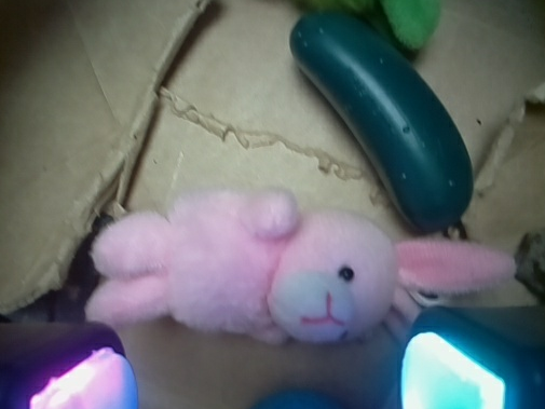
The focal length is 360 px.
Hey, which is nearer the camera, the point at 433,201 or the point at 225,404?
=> the point at 433,201
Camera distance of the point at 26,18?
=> 12.7 centimeters
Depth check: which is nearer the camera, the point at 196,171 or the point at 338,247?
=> the point at 338,247
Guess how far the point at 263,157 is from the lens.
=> 11.8 centimeters
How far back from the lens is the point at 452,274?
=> 9.4 centimeters
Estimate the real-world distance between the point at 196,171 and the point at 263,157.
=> 2.3 centimeters
